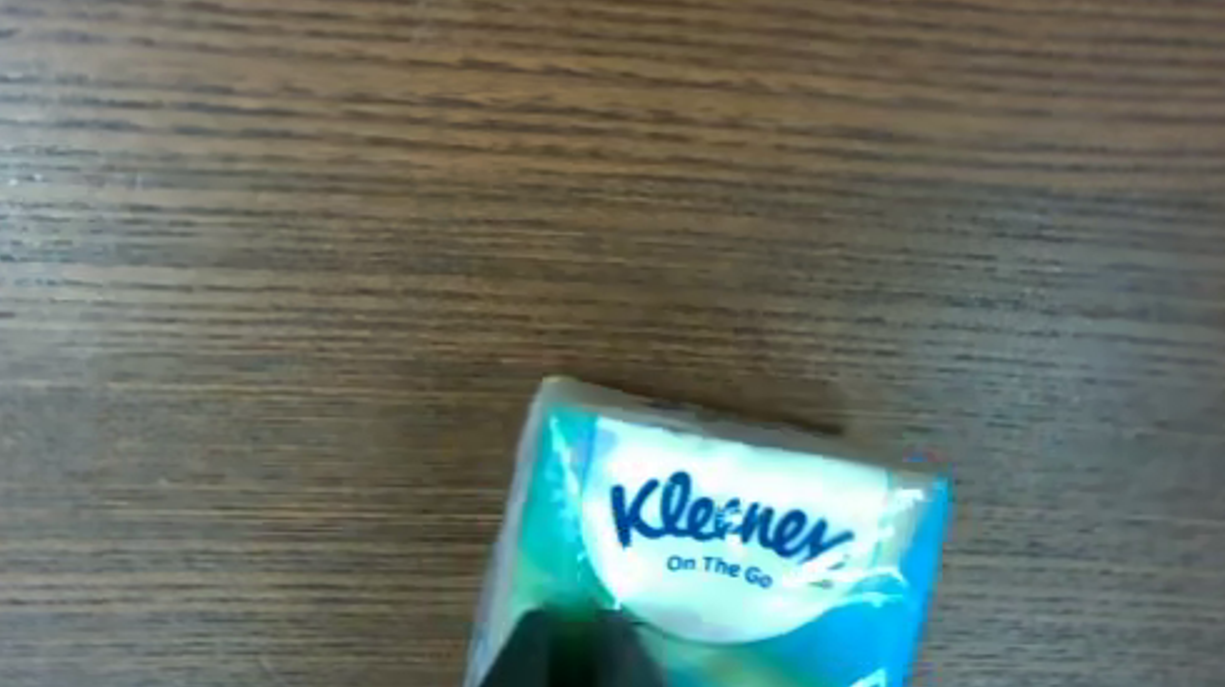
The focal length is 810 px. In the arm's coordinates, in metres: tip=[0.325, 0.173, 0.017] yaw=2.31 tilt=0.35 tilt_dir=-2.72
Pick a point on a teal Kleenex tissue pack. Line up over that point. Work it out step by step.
Teal Kleenex tissue pack: at (721, 590)
Going straight down, the gripper lands at: (553, 563)
Error right in the picture ~ 0.017 m
Error up in the picture ~ 0.007 m (measured in the arm's xy plane; from this camera angle, the point appears below the landing spot)
Picture right, in the arm's axes = (cos(yaw), sin(yaw)) = (cos(2.31), sin(2.31)) = (-0.674, 0.739)
Picture up, in the arm's axes = (-sin(yaw), cos(yaw)) = (-0.739, -0.674)
Move = error right * picture right + error up * picture up = 0.017 * (-0.674, 0.739) + 0.007 * (-0.739, -0.674) = (-0.017, 0.008) m
Goal = tip + move = (0.325, 0.173) + (-0.017, 0.008) = (0.308, 0.181) m
Distance to move = sqrt((-0.017)**2 + 0.008**2) = 0.019 m
Lined up before the move (within 0.02 m)? 0.019 < 0.02, so yes
